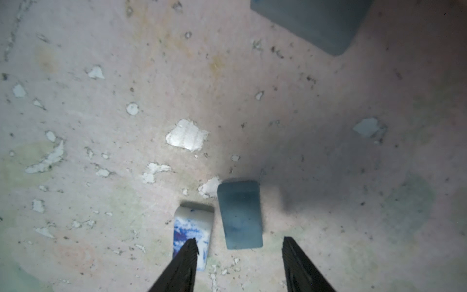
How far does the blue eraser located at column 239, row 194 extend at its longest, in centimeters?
It's 4.4 centimeters long.

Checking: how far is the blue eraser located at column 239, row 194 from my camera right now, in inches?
About 3.8 inches from the camera.

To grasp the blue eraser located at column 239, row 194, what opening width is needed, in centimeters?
That'd be about 2.5 centimeters.

